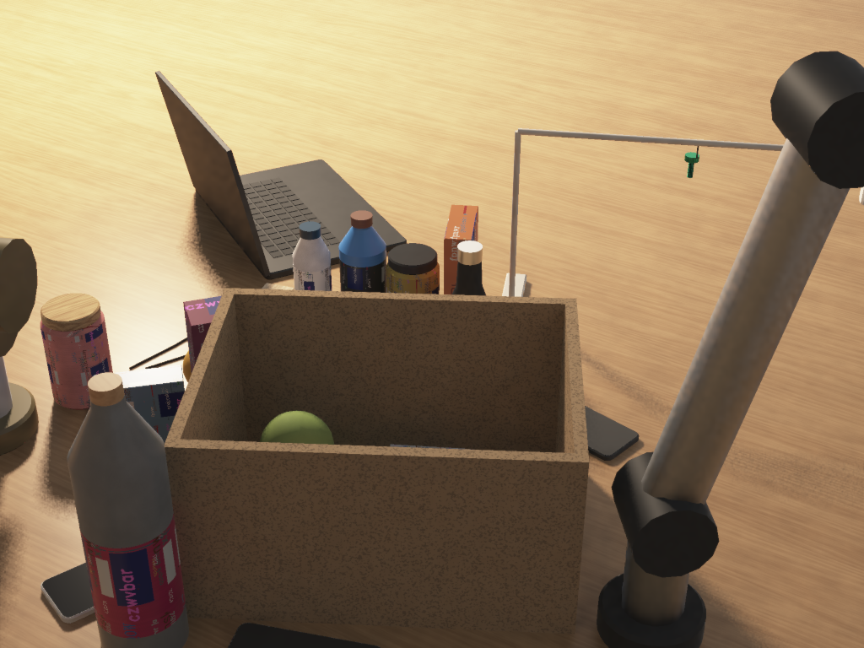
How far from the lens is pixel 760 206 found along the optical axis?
1.072m

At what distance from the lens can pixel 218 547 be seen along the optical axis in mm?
1274

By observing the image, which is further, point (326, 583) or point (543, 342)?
point (543, 342)

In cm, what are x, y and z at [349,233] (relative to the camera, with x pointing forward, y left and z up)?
(176.9, 11.3, 12.5)

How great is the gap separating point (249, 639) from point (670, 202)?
116.4 centimetres

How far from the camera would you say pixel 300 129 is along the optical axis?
2410 mm

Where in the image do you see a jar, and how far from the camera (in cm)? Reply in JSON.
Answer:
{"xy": [74, 347], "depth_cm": 158.5}

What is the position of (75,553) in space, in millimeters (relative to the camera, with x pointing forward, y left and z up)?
(1410, 391, -252)

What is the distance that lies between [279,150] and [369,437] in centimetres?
92.1

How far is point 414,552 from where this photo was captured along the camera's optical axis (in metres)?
1.263

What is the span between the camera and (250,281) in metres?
1.922

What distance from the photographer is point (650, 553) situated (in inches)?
47.24

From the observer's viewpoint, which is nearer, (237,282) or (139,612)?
(139,612)

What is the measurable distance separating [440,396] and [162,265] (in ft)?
2.103

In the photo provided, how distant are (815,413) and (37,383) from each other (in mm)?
1009

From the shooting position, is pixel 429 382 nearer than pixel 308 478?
No

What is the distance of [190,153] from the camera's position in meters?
2.073

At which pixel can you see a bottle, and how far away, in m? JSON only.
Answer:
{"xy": [127, 523], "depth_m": 1.175}

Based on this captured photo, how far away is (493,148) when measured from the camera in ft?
7.675
